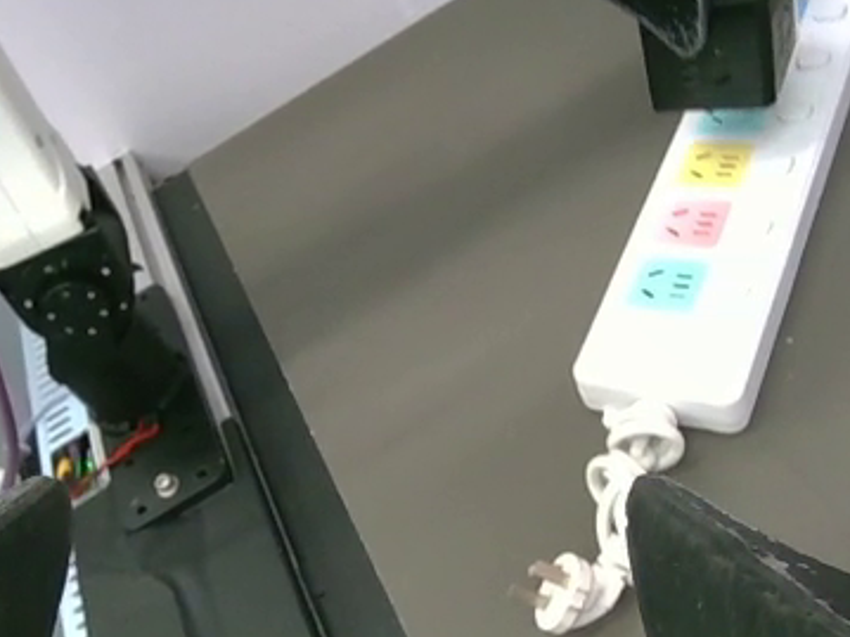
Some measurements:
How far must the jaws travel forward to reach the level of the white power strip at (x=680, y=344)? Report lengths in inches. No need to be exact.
8
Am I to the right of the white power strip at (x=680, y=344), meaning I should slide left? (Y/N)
N
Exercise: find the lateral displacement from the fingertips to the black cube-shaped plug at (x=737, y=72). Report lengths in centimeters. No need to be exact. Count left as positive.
-18
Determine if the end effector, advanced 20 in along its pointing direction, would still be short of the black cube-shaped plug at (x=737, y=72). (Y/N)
N
